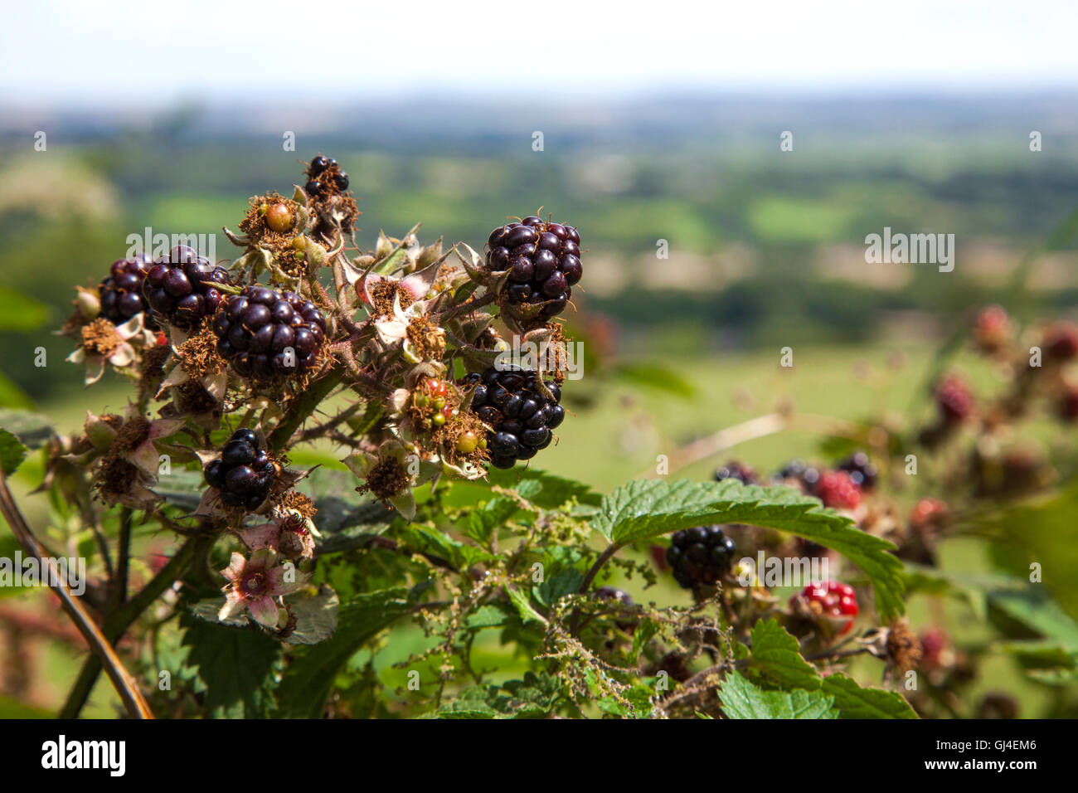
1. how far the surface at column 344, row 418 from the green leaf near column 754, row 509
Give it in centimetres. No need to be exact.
Looks like 8 cm.
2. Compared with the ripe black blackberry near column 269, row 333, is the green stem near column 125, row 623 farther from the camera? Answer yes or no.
yes
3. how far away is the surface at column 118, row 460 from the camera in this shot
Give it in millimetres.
I'd estimate 206 mm.
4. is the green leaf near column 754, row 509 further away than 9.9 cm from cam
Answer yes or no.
yes
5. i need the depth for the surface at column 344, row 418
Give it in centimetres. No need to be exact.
The camera is 21 cm from the surface at column 344, row 418.
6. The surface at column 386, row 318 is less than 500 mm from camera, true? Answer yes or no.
yes
